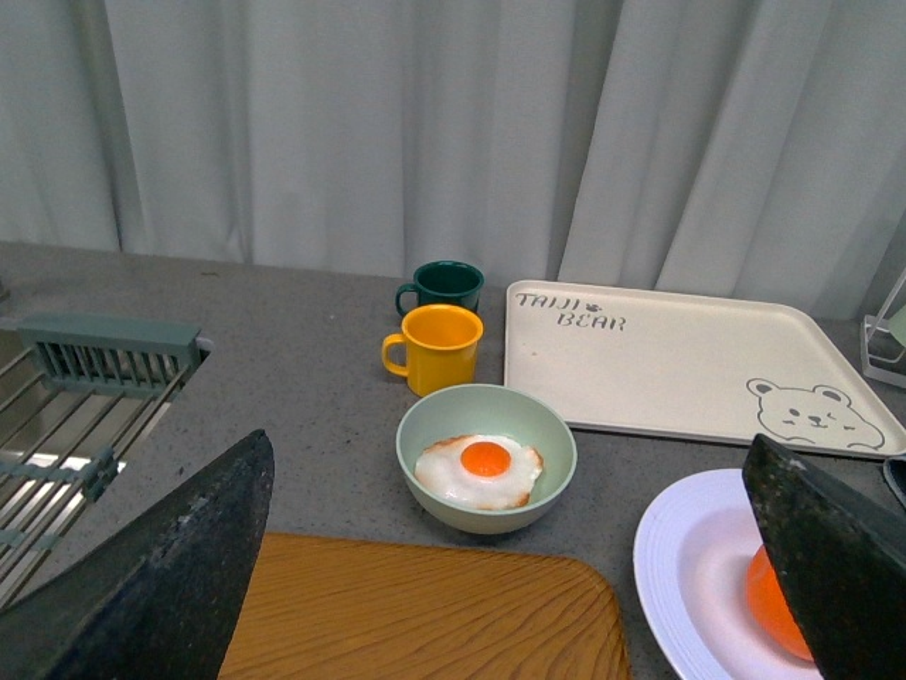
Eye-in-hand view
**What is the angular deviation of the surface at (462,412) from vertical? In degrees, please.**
23

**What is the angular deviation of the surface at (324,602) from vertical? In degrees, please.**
89

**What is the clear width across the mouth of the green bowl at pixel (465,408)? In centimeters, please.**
12.8

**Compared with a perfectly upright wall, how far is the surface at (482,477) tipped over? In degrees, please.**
85

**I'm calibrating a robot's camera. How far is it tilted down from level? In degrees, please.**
33

